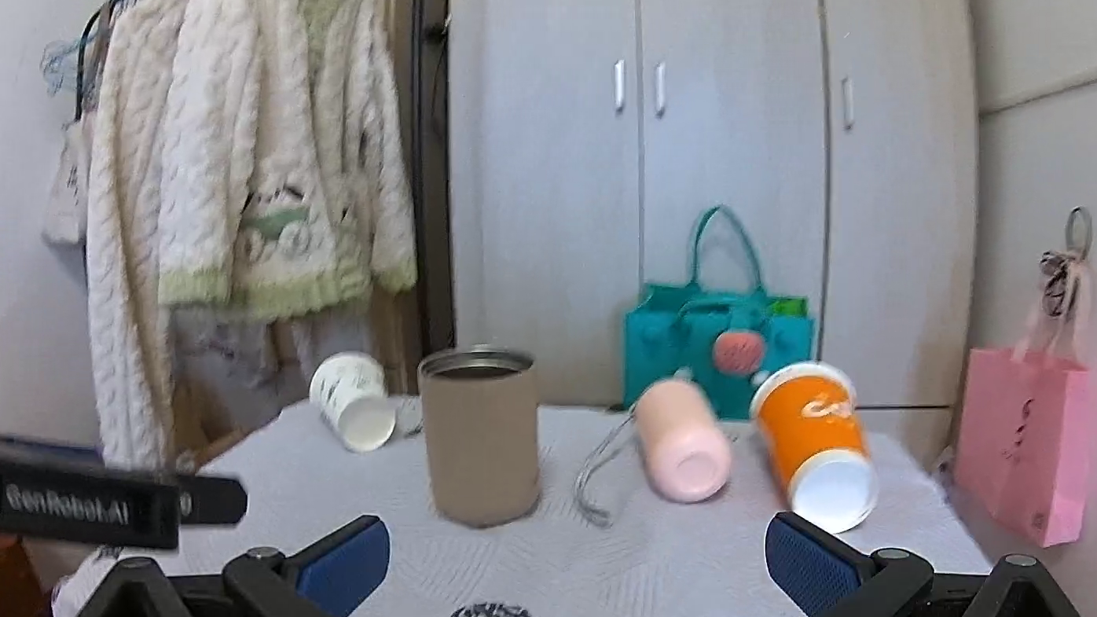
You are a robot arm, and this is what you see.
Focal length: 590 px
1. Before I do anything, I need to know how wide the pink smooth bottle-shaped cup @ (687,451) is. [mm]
About 58 millimetres
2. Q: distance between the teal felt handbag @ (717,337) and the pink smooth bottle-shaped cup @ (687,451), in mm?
About 509 millimetres
